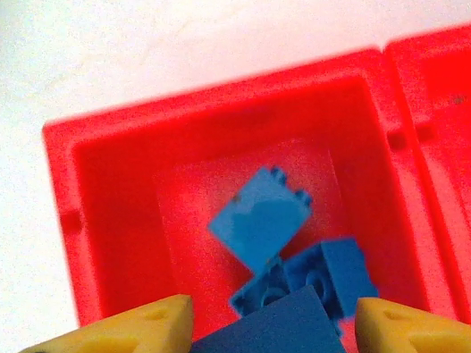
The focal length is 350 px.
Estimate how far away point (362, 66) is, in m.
0.120
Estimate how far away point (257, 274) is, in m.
0.155
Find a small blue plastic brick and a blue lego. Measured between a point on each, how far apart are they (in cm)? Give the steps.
Small blue plastic brick: pixel (257, 223), depth ≈ 15.6 cm
Blue lego: pixel (267, 287), depth ≈ 16.3 cm
Offset in the image plane ≈ 3.1 cm
Depth offset = 16.3 - 15.6 = 0.7 cm
Straight-line distance = √(offset in the image plane² + depth offset²) = √(3.1² + 0.7²) = 3.2 cm
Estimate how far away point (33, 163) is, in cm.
19.4
